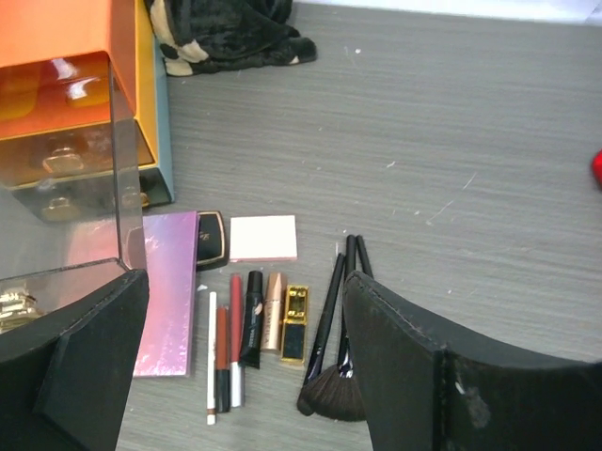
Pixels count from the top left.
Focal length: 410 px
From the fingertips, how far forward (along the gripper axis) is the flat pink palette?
~19.8 centimeters.
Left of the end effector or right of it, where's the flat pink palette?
Right.
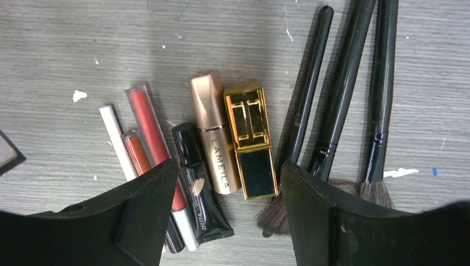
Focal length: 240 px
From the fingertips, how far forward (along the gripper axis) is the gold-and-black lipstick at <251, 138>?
~1.0 centimeters.
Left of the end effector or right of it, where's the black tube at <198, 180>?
Left.
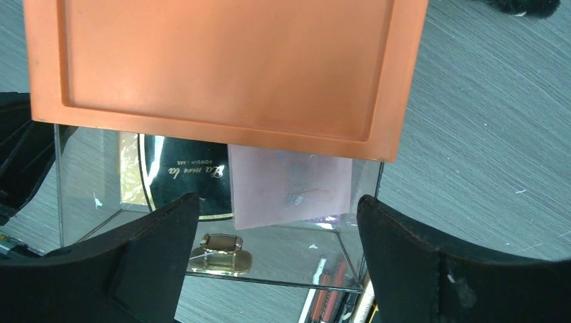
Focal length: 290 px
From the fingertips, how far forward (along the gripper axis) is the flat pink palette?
~1.2 centimeters.
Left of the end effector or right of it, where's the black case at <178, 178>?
Left.
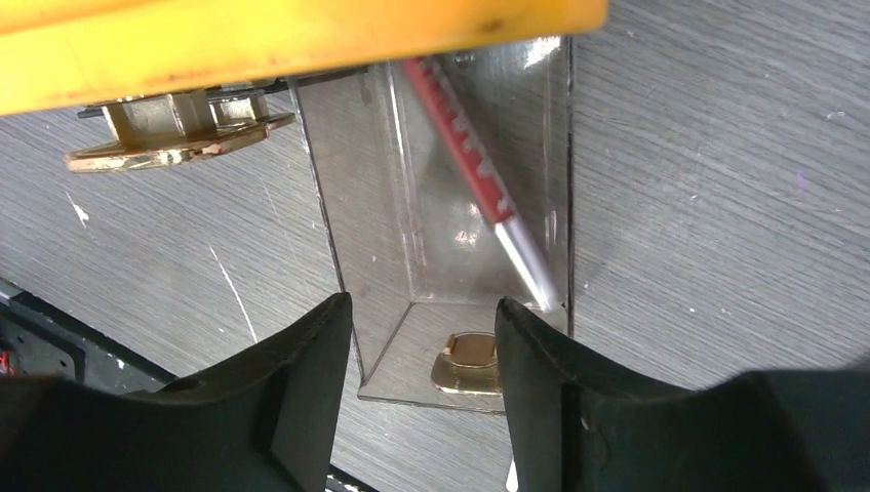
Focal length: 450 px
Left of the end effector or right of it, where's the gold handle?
Right.
